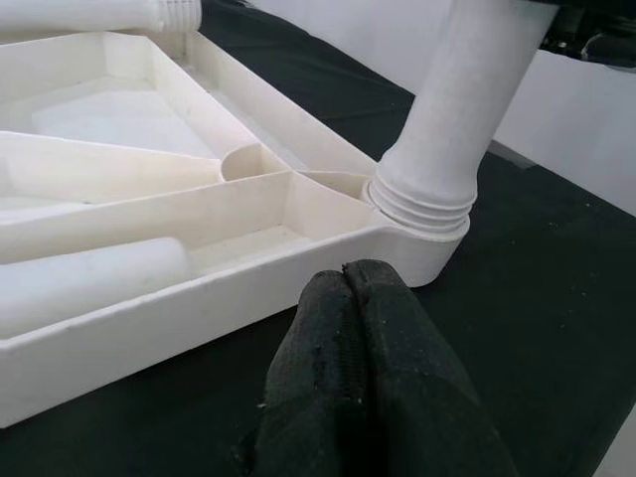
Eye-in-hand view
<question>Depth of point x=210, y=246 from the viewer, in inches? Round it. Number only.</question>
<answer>8</answer>
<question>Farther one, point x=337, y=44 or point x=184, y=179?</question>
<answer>point x=337, y=44</answer>
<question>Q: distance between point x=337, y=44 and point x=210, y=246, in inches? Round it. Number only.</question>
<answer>18</answer>
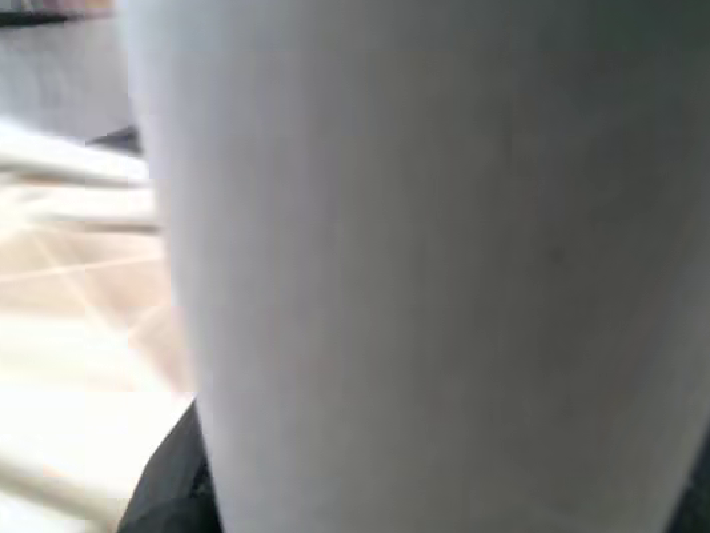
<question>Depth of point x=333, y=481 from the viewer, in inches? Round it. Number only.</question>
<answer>2</answer>
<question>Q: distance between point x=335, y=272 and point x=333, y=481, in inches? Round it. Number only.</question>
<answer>1</answer>
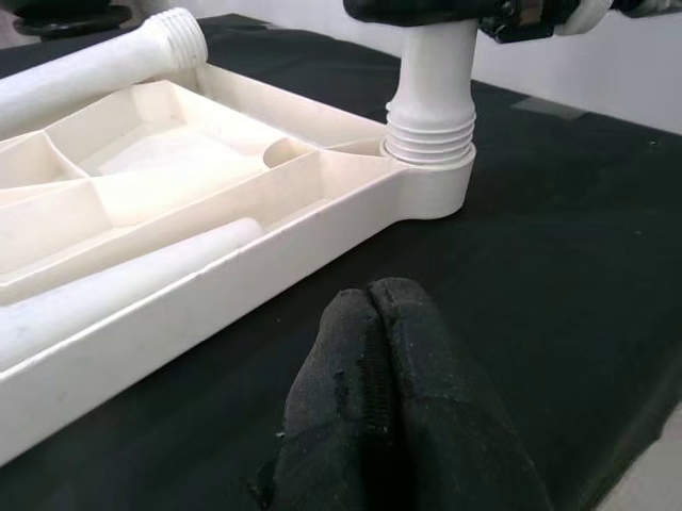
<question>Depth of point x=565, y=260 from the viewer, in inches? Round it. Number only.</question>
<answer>9</answer>
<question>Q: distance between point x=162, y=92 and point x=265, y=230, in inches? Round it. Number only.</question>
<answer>9</answer>
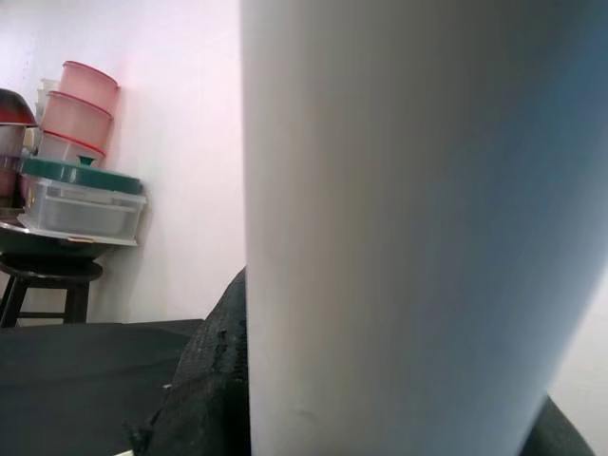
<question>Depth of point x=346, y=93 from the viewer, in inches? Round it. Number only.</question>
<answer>2</answer>
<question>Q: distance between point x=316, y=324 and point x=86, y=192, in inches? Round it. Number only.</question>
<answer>44</answer>
